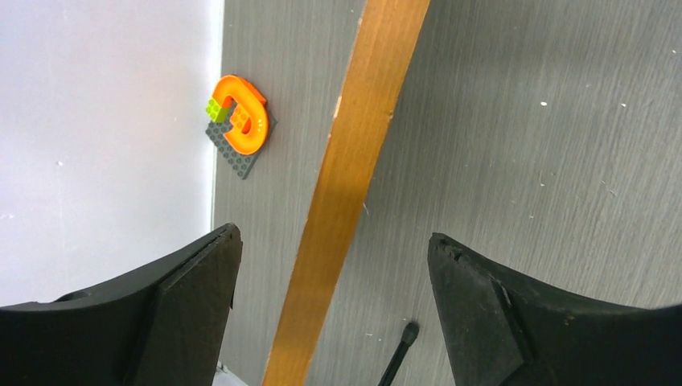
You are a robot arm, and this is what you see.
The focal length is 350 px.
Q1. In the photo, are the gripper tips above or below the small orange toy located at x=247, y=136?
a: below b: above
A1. a

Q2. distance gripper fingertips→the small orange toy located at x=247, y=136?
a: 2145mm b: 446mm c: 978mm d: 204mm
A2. b

